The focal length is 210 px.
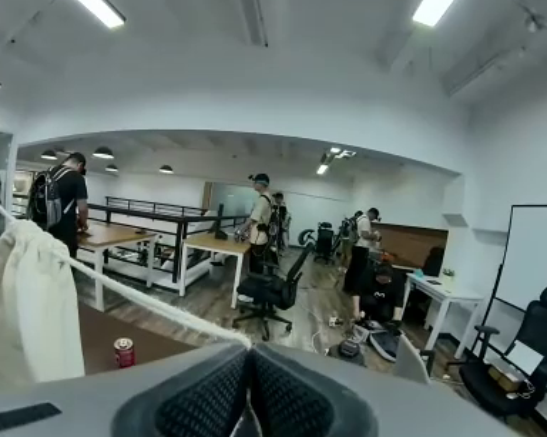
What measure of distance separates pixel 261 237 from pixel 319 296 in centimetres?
145.8

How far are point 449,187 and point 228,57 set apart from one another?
336.6cm

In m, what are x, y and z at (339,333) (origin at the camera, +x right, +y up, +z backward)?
(0.775, -1.297, -2.204)

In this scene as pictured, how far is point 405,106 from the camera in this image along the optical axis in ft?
7.625

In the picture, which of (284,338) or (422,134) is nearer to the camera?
(284,338)

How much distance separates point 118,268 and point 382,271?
357.5 cm

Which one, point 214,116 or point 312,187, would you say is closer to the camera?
point 214,116

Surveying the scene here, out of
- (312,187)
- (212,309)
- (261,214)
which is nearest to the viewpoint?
(212,309)

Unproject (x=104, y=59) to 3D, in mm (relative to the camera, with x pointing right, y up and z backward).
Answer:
(-2657, 2691, -2456)

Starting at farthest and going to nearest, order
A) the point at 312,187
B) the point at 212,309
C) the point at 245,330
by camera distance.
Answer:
the point at 312,187 → the point at 212,309 → the point at 245,330

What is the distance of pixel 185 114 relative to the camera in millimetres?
2491

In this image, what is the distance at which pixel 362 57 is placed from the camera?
2333mm

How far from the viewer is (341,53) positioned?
7.707 ft

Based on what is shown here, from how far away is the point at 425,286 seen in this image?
2.109 meters

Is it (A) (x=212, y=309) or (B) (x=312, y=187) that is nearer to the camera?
(A) (x=212, y=309)

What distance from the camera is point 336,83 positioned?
2379mm

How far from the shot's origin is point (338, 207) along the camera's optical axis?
5.105 m

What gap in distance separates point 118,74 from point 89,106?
716 millimetres

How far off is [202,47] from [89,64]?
7.136ft

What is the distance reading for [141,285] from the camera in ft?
8.118

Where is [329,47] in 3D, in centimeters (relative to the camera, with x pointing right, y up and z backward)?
(74.9, 218.2, -235.1)

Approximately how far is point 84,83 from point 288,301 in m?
4.561

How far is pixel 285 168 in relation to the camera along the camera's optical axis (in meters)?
5.183
